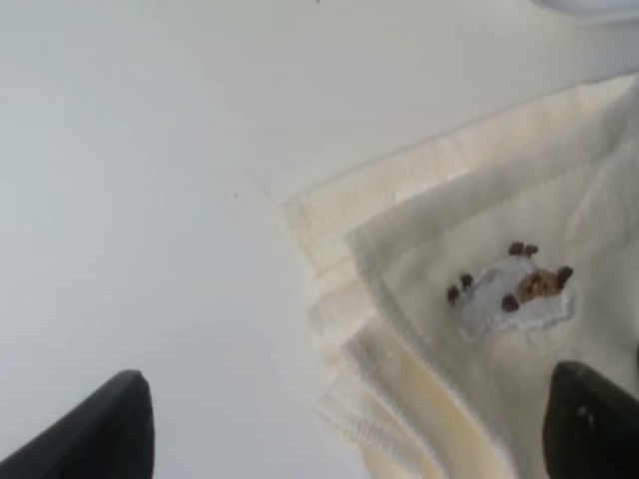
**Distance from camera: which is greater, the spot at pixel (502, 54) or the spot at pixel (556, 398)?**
spot at pixel (502, 54)

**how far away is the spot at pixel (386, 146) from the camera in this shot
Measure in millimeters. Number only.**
216

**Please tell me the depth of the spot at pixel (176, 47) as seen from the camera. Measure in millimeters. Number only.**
207

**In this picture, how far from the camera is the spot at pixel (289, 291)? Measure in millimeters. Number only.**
227

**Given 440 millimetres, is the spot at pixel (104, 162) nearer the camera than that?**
Yes.

